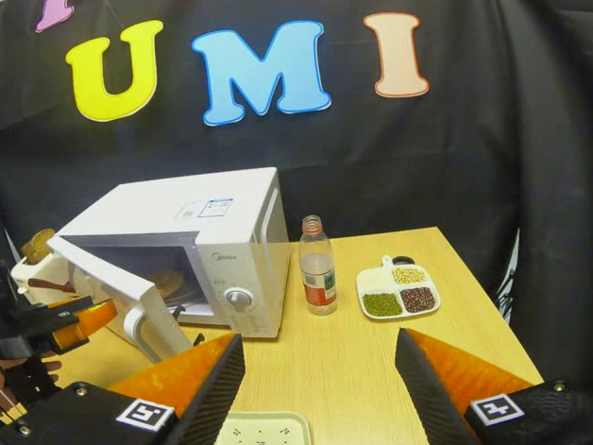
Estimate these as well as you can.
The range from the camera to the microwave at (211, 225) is 425 mm.
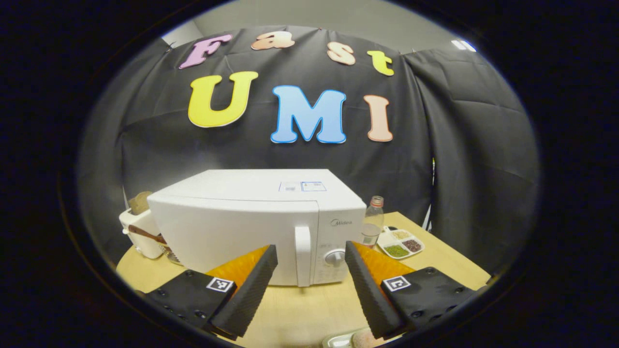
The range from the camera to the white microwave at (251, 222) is 212 mm.
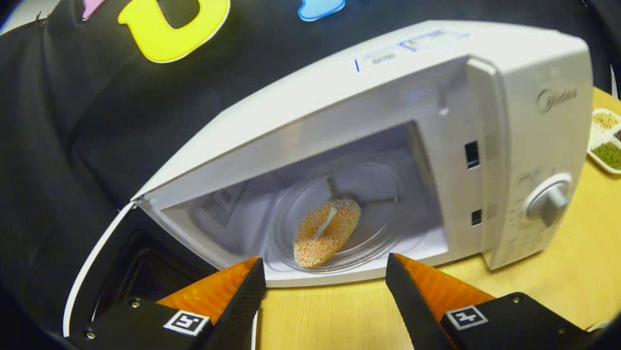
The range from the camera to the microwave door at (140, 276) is 172 mm.
